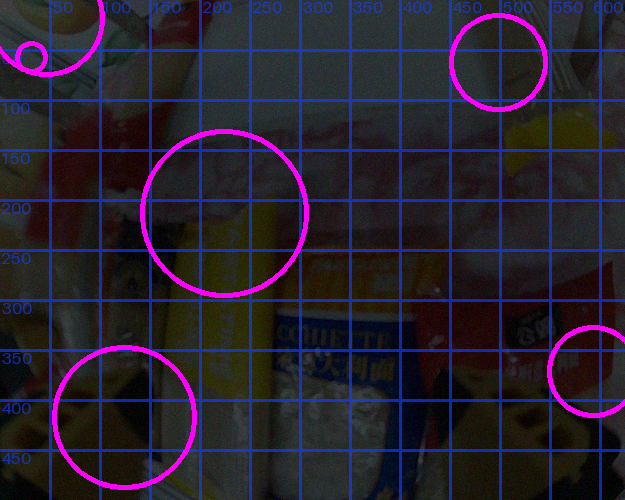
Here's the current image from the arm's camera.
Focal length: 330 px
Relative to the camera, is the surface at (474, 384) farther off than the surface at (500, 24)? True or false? False
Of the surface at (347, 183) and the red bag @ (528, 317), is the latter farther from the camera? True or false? False
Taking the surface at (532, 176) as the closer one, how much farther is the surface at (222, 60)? 9.1 cm more distance.
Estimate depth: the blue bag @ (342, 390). The depth is 19.8 cm.
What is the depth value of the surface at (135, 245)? That's 31.6 cm.
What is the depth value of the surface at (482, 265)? The surface at (482, 265) sits about 21.8 cm away.
